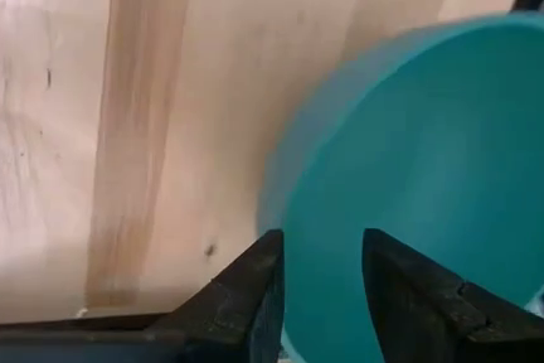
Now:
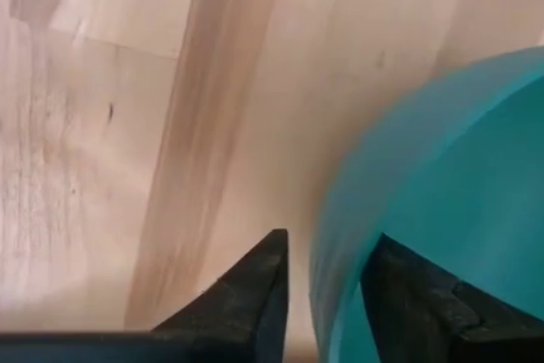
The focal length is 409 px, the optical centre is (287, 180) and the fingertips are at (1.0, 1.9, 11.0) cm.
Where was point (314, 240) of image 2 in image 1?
[261, 200]
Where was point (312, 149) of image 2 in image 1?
[248, 105]
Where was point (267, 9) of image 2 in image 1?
out of view
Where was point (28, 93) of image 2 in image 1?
out of view
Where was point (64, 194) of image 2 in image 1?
[14, 157]
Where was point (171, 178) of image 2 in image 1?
[115, 136]
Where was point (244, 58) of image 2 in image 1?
[172, 18]
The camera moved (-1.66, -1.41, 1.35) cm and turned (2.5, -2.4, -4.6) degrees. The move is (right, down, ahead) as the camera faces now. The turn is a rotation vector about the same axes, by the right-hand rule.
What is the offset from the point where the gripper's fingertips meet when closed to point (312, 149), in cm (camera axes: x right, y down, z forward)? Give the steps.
In image 1: (248, 105)
Lens distortion: small
Corrected for the turn = (248, 105) rotated by (-2.5, 2.4, 4.6) degrees = (271, 121)
Disparity in x = 271 - 312 = -41 px
Pixels from centre = 271 - 287 = -16 px
Depth = (focal length * move right - pixels from centre * move ahead) / disparity = (409 * (-1.66) - (-16) * 1.35) / (-41) = (-678.94 - (-21.6)) / (-41) = -657.34 / (-41) = 16.0 cm
Right of the camera = (x - centre x) * depth / focal length = (312 - 287) * 16.0 / 409 = 1.0 cm
Down from the camera = (y - centre y) * depth / focal length = (149 - 180) * 16.0 / 409 = -1.2 cm
Offset = (right, down, depth) - fingertips = (1.0, -1.2, 16.0) - (1.0, 1.9, 11.0) = (0.0, -3.1, 5.0) cm
Would closing now pinch that exact spot? no
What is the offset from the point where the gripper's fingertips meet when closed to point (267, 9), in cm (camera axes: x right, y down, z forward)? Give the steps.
In image 1: out of view, so can't triangulate
Estimated depth ≈ 13.4 cm
Right of the camera = (x - centre x) * depth / focal length = (267 - 287) * 13.4 / 409 = -0.7 cm
Down from the camera = (y - centre y) * depth / focal length = (9 - 180) * 13.4 / 409 = -5.6 cm
Offset = (right, down, depth) - fingertips = (-0.7, -5.6, 13.4) - (1.0, 1.9, 11.0) = (-1.7, -7.5, 2.4) cm
Would closing now pinch that exact spot? no
